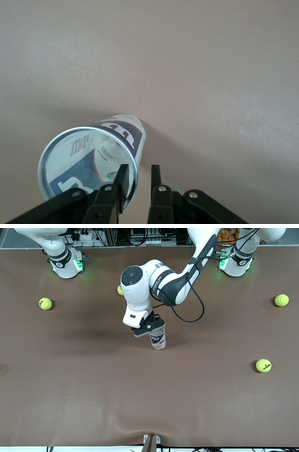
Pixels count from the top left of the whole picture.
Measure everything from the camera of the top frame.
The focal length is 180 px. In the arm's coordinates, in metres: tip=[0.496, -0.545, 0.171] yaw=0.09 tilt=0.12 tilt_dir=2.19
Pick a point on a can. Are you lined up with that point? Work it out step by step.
Can: pixel (119, 132)
Where the gripper would land: (139, 182)
Error right in the image ≈ -0.018 m
Error up in the image ≈ 0.046 m
Image right, in the arm's axes = (cos(yaw), sin(yaw)) = (cos(0.09), sin(0.09)) = (0.996, 0.090)
Image up, in the arm's axes = (-sin(yaw), cos(yaw)) = (-0.090, 0.996)
Move = error right · image right + error up · image up = -0.018 · (0.996, 0.090) + 0.046 · (-0.090, 0.996) = (-0.022, 0.044) m
Target = tip + move = (0.496, -0.545) + (-0.022, 0.044) = (0.474, -0.501) m
Length of the move = √((-0.022)² + 0.044²) = 0.049 m
Lined up (within 0.02 m)? 0.049 ≥ 0.02, so no
